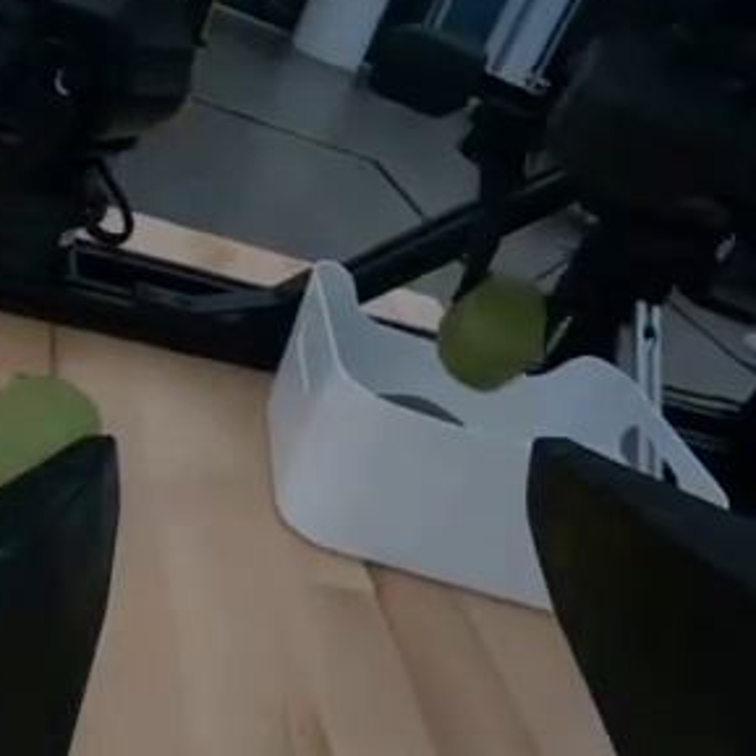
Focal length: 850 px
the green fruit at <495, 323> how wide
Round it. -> Maybe 5 cm.
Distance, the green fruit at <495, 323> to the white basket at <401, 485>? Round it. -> ~8 cm
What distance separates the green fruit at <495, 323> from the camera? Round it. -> It's about 36 cm away.
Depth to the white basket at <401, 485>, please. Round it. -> The camera is 35 cm from the white basket at <401, 485>.
